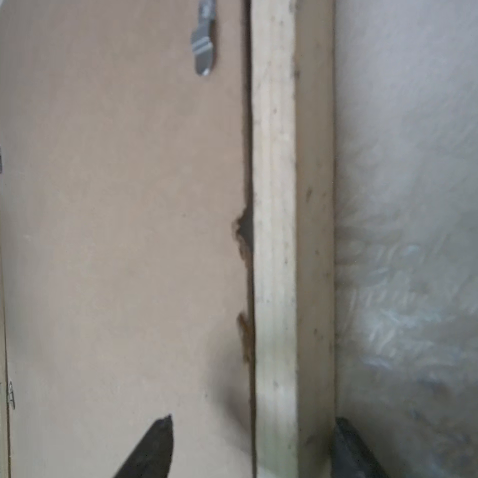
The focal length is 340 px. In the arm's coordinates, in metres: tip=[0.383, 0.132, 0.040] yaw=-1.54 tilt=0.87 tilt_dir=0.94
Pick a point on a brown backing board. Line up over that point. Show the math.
Brown backing board: pixel (121, 135)
Where the gripper would land: (259, 436)
Error right in the image ≈ -0.076 m
Error up in the image ≈ 0.098 m
Image right, in the arm's axes = (cos(yaw), sin(yaw)) = (cos(-1.54), sin(-1.54)) = (0.031, -1.000)
Image up, in the arm's axes = (-sin(yaw), cos(yaw)) = (1.000, 0.031)
Move = error right · image right + error up · image up = -0.076 · (0.031, -1.000) + 0.098 · (1.000, 0.031) = (0.096, 0.079) m
Goal = tip + move = (0.383, 0.132) + (0.096, 0.079) = (0.479, 0.211) m
Distance to move = √(0.096² + 0.079²) = 0.124 m
Lined up already (within 0.02 m)? 0.124 ≥ 0.02, so no
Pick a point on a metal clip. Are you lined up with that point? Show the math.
Metal clip: pixel (201, 40)
Where the gripper would land: (259, 436)
Error right in the image ≈ -0.018 m
Error up in the image ≈ 0.113 m
Image right, in the arm's axes = (cos(yaw), sin(yaw)) = (cos(-1.54), sin(-1.54)) = (0.031, -1.000)
Image up, in the arm's axes = (-sin(yaw), cos(yaw)) = (1.000, 0.031)
Move = error right · image right + error up · image up = -0.018 · (0.031, -1.000) + 0.113 · (1.000, 0.031) = (0.112, 0.022) m
Goal = tip + move = (0.383, 0.132) + (0.112, 0.022) = (0.495, 0.154) m
Distance to move = √(0.112² + 0.022²) = 0.114 m
Lined up (within 0.02 m)? 0.114 ≥ 0.02, so no
